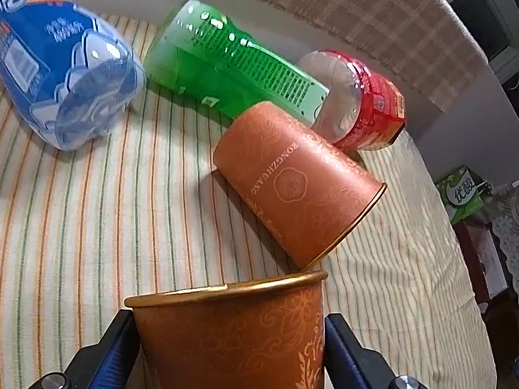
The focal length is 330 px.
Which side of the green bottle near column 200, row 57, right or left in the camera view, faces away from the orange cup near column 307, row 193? left
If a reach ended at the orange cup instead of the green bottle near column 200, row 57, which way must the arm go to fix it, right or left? left
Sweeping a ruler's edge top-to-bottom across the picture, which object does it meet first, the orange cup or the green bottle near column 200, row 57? the green bottle
